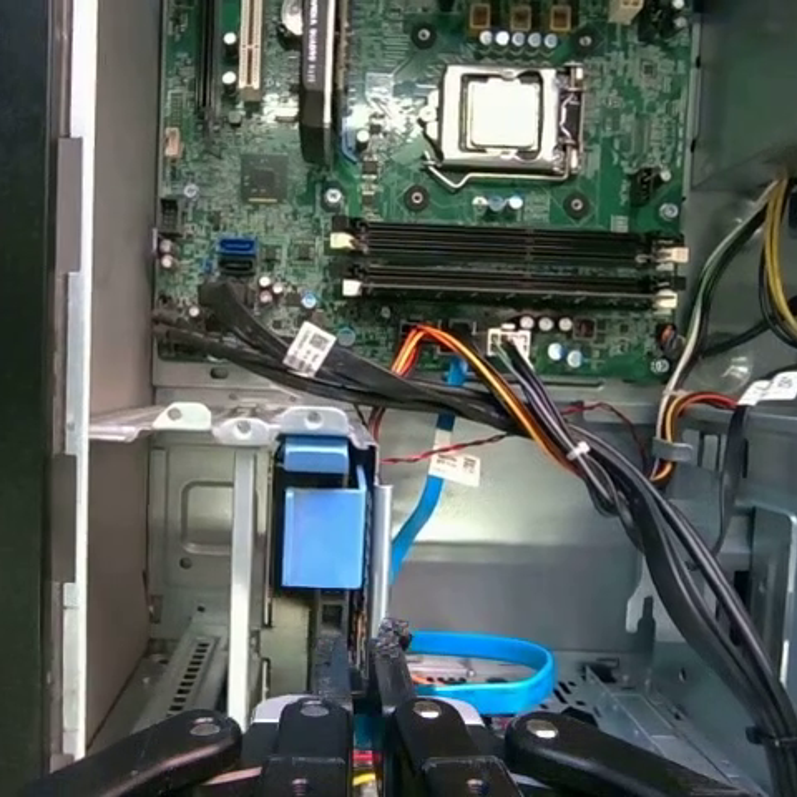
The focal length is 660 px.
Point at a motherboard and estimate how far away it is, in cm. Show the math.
Pixel: (382, 165)
Opposite edges: (162, 178), (682, 191)
Span in pixels = √((682 - 162)² + (191 - 178)²) = 520 px
Real span ≈ 24.2 cm
Depth = focal length × real span / span in pixels = 660 × 24.2 / 520 = 30.7 cm
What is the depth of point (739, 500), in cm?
25.7
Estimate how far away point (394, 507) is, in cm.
32.6
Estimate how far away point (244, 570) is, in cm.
17.5
